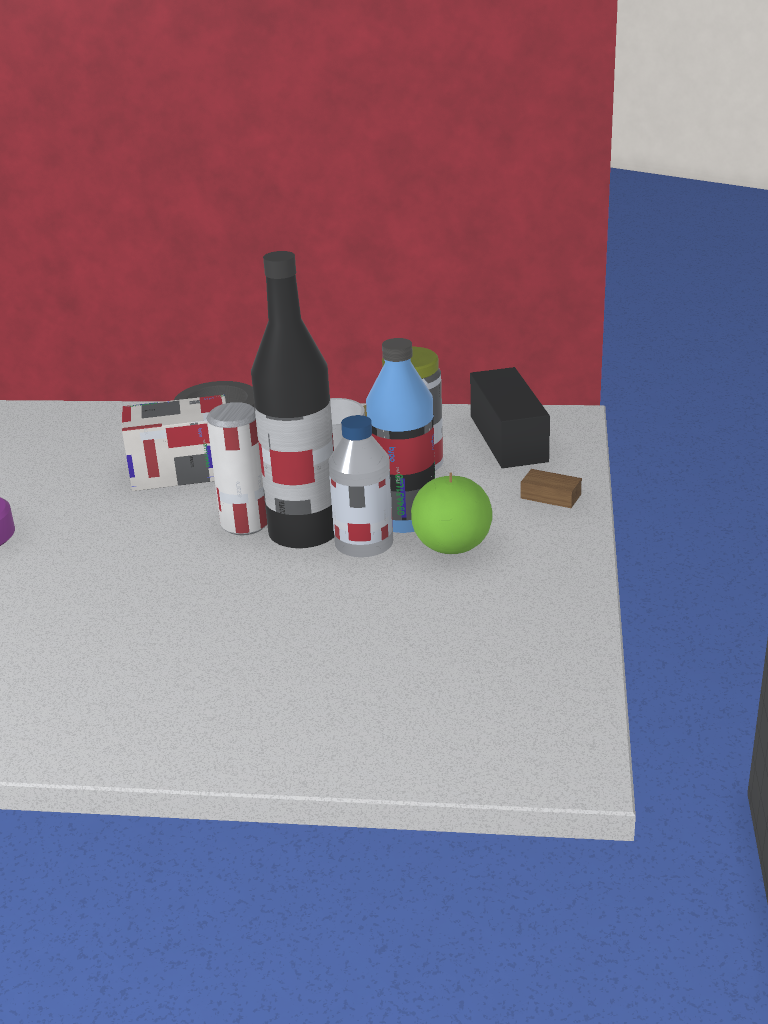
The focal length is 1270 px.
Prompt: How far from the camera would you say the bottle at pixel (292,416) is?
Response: 1.24 m

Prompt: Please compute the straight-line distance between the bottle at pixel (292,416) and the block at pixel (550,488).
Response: 0.30 m

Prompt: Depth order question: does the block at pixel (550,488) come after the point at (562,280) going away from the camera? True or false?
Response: false

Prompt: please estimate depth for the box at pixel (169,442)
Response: 1.41 m

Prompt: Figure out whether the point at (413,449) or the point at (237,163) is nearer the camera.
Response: the point at (413,449)

